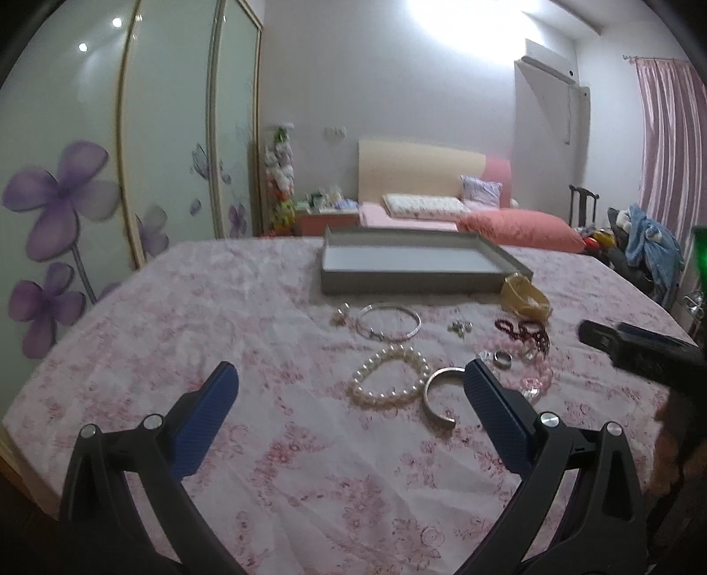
(1) The spot at x=543, y=189 vs the spot at x=308, y=470, which is nearer the lens?
Solution: The spot at x=308, y=470 is in front.
(2) How far off is the spot at x=352, y=68 from whoever took this picture?
Solution: Maybe 1.77 meters.
(3) If I'm looking through this camera, how far away is the spot at x=389, y=433?
Solution: 0.18 meters or so.
(4) From this vantage point, how far off is the spot at x=562, y=170?
Solution: Somewhere near 2.14 meters.
(5) how far is the spot at x=562, y=170 from the spot at x=308, y=470 in real life
Solution: It's about 3.42 meters.
(6) I want to know how far the spot at x=388, y=204 is from the camera.
Solution: Roughly 2.02 meters.
